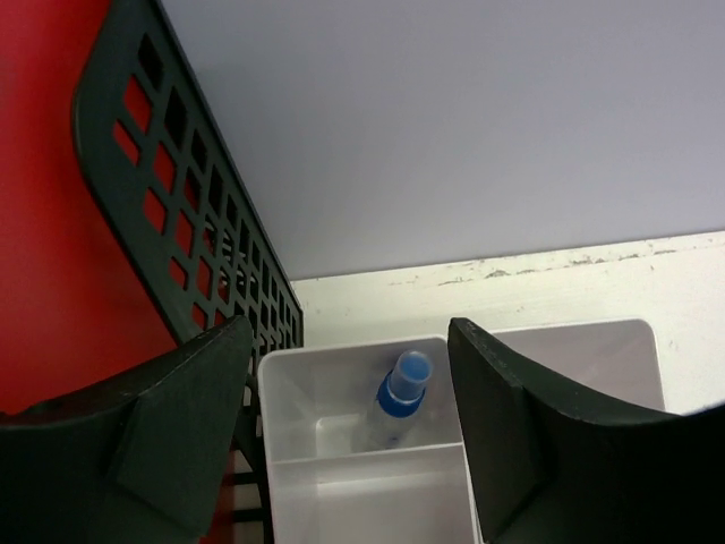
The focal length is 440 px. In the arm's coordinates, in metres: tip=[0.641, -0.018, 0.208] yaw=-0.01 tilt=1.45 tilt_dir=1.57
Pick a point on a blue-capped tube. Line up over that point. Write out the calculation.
Blue-capped tube: pixel (402, 391)
Spot straight below the gripper: (376, 445)
Gap right in the image ≈ 0.018 m
Gap up in the image ≈ 0.004 m
Image right, in the arm's axes = (cos(yaw), sin(yaw)) = (cos(-0.01), sin(-0.01)) = (1.000, -0.010)
Image up, in the arm's axes = (-sin(yaw), cos(yaw)) = (0.010, 1.000)
Move = gap right * image right + gap up * image up = 0.018 * (1.000, -0.010) + 0.004 * (0.010, 1.000) = (0.018, 0.004) m
New position = tip + move = (0.641, -0.018) + (0.018, 0.004) = (0.659, -0.014) m
Distance to move = sqrt(0.018^2 + 0.004^2) = 0.018 m
Already lined up (within 0.02 m)? 0.018 < 0.02, so yes
